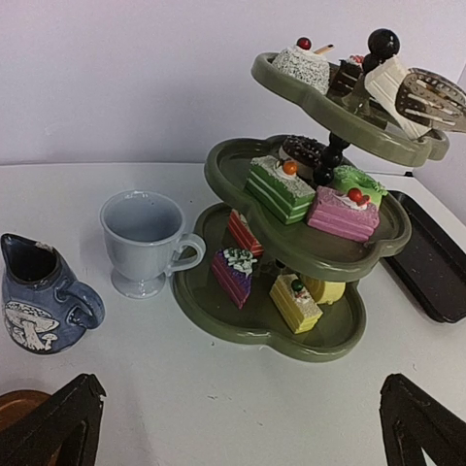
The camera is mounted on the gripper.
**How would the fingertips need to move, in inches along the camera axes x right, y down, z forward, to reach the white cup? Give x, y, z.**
(-4.4, -2.3, 10.5)

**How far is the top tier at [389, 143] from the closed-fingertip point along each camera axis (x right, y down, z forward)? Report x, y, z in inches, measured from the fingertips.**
(4.0, -4.4, 4.5)

